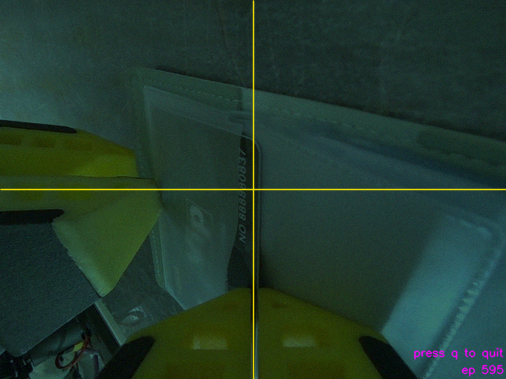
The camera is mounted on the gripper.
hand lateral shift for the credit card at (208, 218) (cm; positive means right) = -1.8
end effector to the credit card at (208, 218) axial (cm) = 2.6
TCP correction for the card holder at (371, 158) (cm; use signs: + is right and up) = (2.3, 5.0)
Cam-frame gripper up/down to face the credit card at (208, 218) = up
